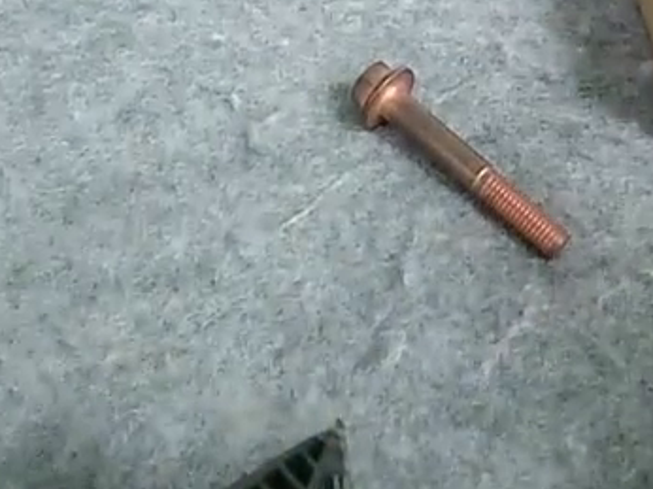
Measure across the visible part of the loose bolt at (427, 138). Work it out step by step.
Real span ≈ 7.6 cm
Endpoints: (362, 73), (546, 257)
Apparent span = √((546 − 362)² + (257 − 73)²) = 260 px
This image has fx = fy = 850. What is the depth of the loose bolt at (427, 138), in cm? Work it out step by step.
Distance = focal length × real span ÷ apparent span = 850 × 7.6 ÷ 260 = 24.8 cm
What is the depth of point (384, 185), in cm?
24.3
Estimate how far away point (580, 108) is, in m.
0.27
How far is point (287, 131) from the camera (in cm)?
25.1
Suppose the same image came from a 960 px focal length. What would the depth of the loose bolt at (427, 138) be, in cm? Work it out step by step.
Distance = focal length × real span ÷ apparent span = 960 × 7.6 ÷ 260 = 28.1 cm
